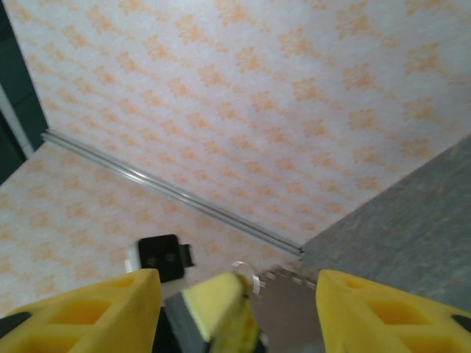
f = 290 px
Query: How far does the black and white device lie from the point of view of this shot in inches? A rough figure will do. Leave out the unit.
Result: 10
